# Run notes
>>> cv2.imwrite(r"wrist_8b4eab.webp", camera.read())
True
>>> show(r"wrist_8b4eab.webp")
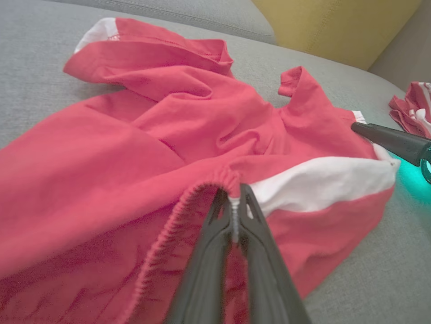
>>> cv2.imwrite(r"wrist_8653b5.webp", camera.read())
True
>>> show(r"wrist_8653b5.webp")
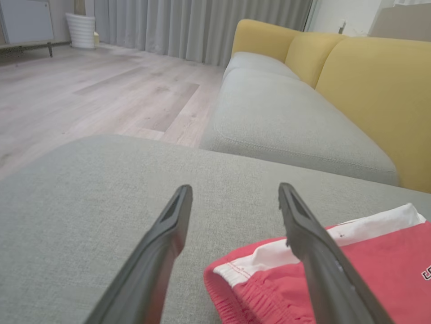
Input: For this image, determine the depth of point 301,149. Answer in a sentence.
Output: The depth of point 301,149 is 55.1 cm.
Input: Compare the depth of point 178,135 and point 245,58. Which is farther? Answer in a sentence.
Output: Between point 178,135 and point 245,58, the more distant from the lens is point 245,58.
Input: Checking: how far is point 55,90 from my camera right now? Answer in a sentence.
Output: The camera sees point 55,90 at a depth of 153.9 cm.
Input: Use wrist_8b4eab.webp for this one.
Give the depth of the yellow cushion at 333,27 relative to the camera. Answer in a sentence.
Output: The yellow cushion at 333,27 appears at a camera distance of 53.5 cm.
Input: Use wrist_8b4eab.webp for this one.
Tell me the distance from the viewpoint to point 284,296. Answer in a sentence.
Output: From where the picture was taken, point 284,296 is about 5.4 cm away.
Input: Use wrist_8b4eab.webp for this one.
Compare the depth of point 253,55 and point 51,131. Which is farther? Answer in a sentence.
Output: Checking point 253,55 against point 51,131, the farther from the camera turns out to be point 253,55.
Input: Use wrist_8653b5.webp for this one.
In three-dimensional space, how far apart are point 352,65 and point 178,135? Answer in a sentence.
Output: Point 352,65 and point 178,135 are 96.4 cm apart.
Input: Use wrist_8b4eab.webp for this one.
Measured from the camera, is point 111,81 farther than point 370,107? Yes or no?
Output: no
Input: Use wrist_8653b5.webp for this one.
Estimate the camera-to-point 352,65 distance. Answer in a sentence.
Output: The depth of point 352,65 is 103.1 cm.
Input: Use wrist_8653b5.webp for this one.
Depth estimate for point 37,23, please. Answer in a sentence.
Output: The distance between the lens and point 37,23 is 200.8 cm.
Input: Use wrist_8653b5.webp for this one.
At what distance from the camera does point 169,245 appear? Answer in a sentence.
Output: Point 169,245 has a depth from the camera of 7.7 cm.
